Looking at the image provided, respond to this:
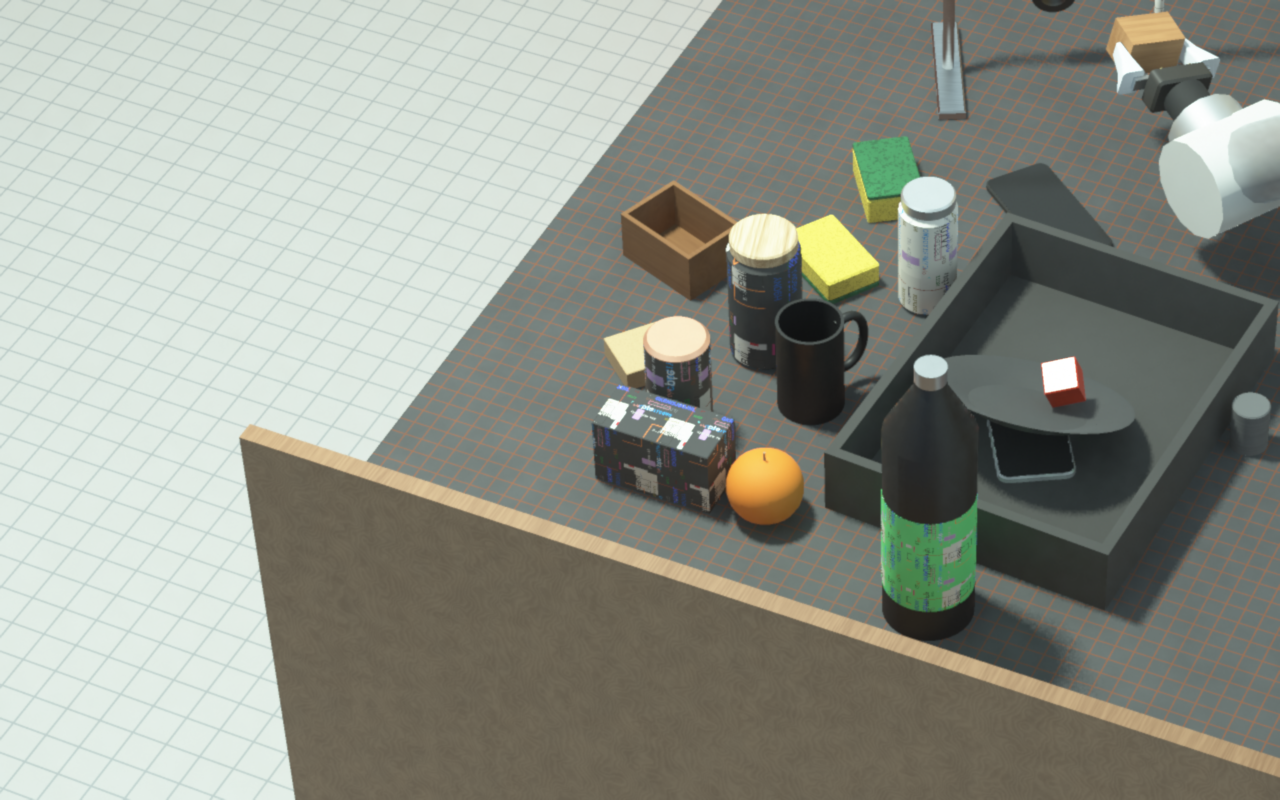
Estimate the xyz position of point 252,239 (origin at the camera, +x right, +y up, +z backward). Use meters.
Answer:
(-0.542, 0.224, -5.508)

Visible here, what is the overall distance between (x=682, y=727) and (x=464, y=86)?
2243 millimetres

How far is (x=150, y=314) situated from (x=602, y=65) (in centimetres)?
80.4

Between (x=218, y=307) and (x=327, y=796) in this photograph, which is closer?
(x=327, y=796)

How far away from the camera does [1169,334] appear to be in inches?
157.61

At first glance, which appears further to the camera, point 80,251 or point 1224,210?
point 80,251

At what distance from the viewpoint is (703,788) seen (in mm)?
3694

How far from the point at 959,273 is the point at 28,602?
1.49 m

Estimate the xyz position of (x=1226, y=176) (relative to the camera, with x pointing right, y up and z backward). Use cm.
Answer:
(58.9, 22.4, -395.4)

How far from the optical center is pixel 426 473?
3905mm

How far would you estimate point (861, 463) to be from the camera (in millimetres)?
3782

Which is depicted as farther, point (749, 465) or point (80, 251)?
point (80, 251)

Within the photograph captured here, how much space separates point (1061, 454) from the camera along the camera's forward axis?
12.699ft

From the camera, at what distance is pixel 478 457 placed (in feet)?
12.86

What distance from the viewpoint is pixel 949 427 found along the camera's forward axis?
11.636 ft

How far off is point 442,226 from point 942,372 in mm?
2073

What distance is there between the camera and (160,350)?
5.35m
